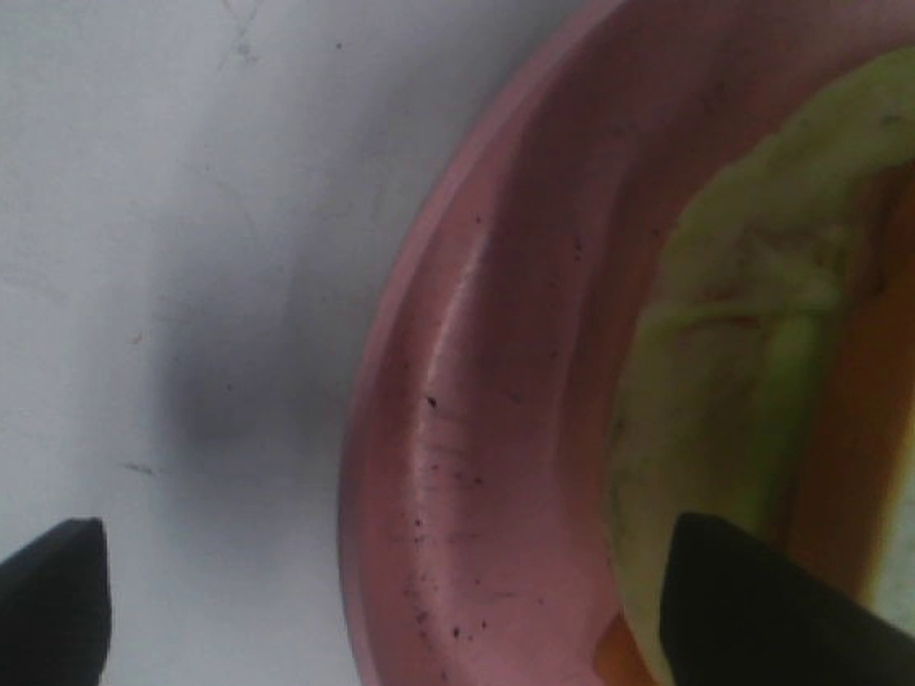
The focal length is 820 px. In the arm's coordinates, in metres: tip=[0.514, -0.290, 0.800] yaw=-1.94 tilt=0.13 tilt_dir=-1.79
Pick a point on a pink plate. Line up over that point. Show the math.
Pink plate: at (471, 492)
Going straight down, the gripper lands at: (357, 454)
Gap right in the image ≈ 0.023 m
Gap up in the image ≈ -0.009 m
Image right, in the arm's axes = (cos(yaw), sin(yaw)) = (cos(-1.94), sin(-1.94)) = (-0.361, -0.933)
Image up, in the arm's axes = (-sin(yaw), cos(yaw)) = (0.933, -0.361)
Move = gap right * image right + gap up * image up = 0.023 * (-0.361, -0.933) + (-0.009) * (0.933, -0.361) = (-0.017, -0.018) m
New position = tip + move = (0.514, -0.290) + (-0.017, -0.018) = (0.497, -0.308) m
Distance to move = sqrt((-0.017)^2 + (-0.018)^2) = 0.025 m
Lined up to begin with (within 0.02 m)? 0.025 >= 0.02, so no
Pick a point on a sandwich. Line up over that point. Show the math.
Sandwich: at (734, 361)
Going straight down, the gripper lands at: (357, 454)
Gap right in the image ≈ 0.060 m
Gap up in the image ≈ 0.024 m
Image right, in the arm's axes = (cos(yaw), sin(yaw)) = (cos(-1.94), sin(-1.94)) = (-0.361, -0.933)
Image up, in the arm's axes = (-sin(yaw), cos(yaw)) = (0.933, -0.361)
Move = gap right * image right + gap up * image up = 0.060 * (-0.361, -0.933) + 0.024 * (0.933, -0.361) = (0.001, -0.065) m
New position = tip + move = (0.514, -0.290) + (0.001, -0.065) = (0.515, -0.355) m
Distance to move = sqrt(0.001^2 + (-0.065)^2) = 0.065 m
Lined up to begin with (within 0.02 m)? 0.065 >= 0.02, so no
